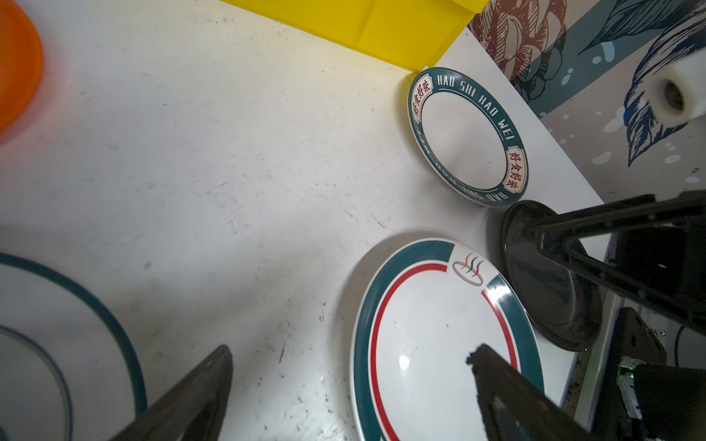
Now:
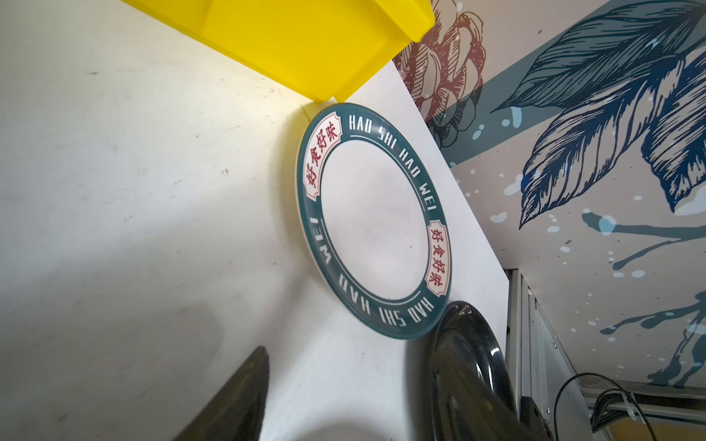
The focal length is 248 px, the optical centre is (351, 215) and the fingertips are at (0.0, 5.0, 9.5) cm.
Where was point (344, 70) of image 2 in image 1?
[432, 45]
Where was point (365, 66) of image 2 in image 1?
[446, 39]
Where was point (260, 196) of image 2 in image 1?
[389, 123]
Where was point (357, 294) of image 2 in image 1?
[447, 175]
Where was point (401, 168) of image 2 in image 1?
[480, 110]
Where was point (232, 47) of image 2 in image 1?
[369, 48]
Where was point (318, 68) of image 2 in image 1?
[416, 48]
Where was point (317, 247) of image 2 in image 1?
[422, 145]
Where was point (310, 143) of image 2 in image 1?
[414, 92]
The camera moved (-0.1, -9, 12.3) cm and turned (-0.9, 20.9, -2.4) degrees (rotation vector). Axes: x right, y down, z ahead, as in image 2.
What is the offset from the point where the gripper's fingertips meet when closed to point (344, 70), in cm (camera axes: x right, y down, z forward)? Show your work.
Match in image 1: (432, 45)
Lens distortion: small, but non-square pixels can throw off triangulation
Estimated depth: about 18.1 cm
Right of the camera: about -0.5 cm
Down from the camera: about -9.9 cm
From the fingertips = (right, down, depth) - fingertips = (-0.5, -9.9, 18.1) - (0.0, 5.0, 9.5) = (-0.5, -14.9, 8.6) cm
If I closed now, would that point be between the fingertips? no
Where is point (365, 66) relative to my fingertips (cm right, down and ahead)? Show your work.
Match in image 1: (446, 39)
Lens distortion: small, but non-square pixels can throw off triangulation
Estimated depth: about 17.9 cm
Right of the camera: about 1.0 cm
Down from the camera: about -10.1 cm
From the fingertips = (right, down, depth) - fingertips = (1.0, -10.1, 17.9) - (0.0, 5.0, 9.5) = (1.0, -15.1, 8.4) cm
If I closed now, would that point be between the fingertips? no
